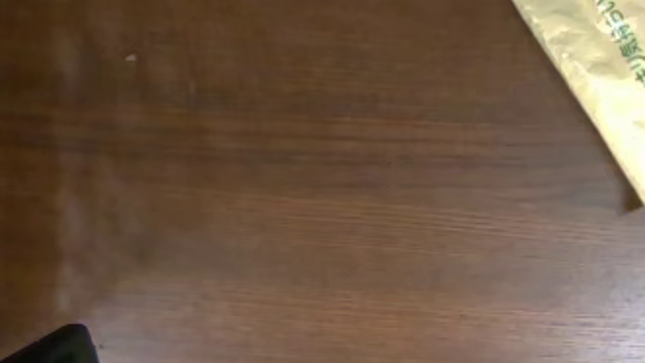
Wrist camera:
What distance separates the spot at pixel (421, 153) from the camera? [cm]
28.2
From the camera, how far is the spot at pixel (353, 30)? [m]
0.268
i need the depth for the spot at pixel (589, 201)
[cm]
28.2
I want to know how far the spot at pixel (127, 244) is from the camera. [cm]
30.6
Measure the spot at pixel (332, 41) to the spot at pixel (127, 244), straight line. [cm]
13.2
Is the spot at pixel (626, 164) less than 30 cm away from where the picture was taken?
yep
